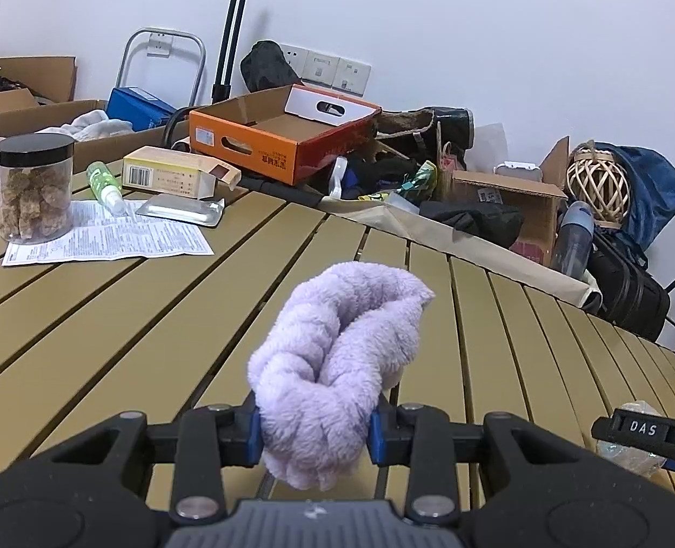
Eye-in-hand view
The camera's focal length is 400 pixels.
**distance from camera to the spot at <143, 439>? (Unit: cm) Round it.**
8 cm.

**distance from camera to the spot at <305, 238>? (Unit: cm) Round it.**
48 cm.

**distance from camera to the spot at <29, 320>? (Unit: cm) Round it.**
23 cm.

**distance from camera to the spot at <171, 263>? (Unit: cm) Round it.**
35 cm.

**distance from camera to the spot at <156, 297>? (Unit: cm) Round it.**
30 cm.

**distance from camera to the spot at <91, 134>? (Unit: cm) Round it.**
72 cm.

